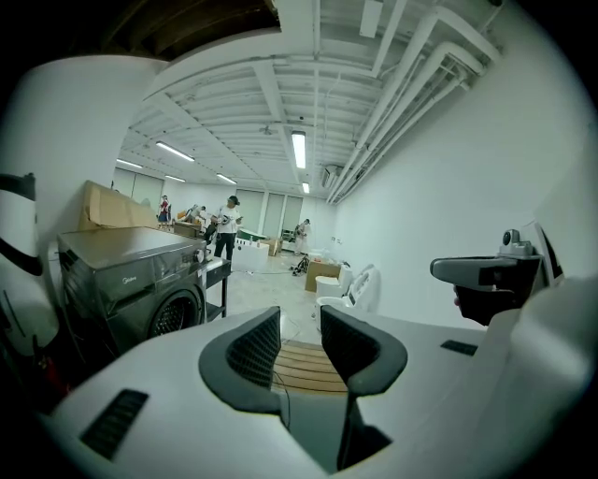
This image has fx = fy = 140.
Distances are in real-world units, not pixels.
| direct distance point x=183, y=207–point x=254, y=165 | 3.24 m |
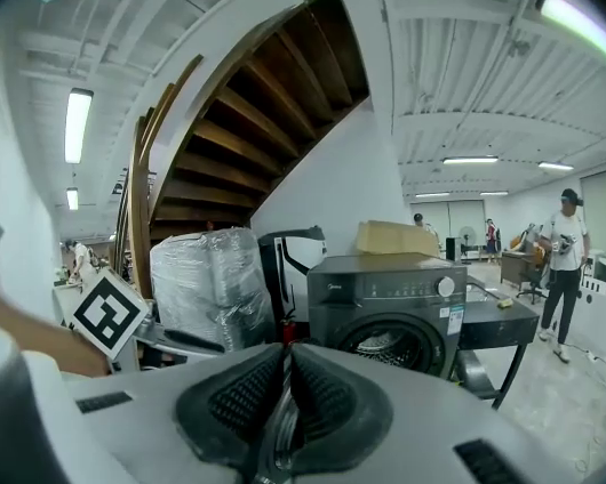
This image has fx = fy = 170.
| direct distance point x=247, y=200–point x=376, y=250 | 1.54 m |
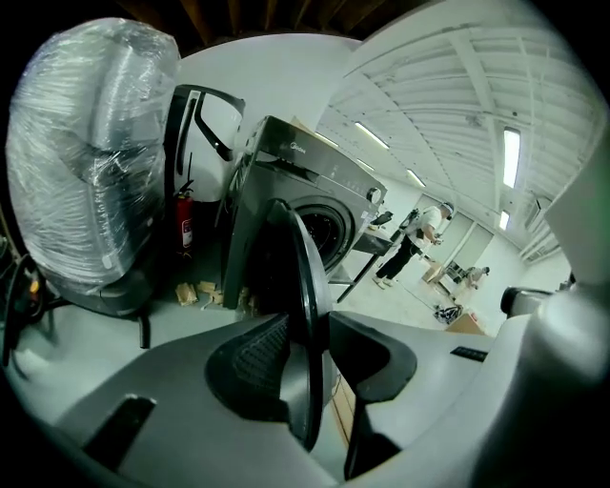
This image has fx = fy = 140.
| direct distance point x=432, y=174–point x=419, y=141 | 1.61 m |
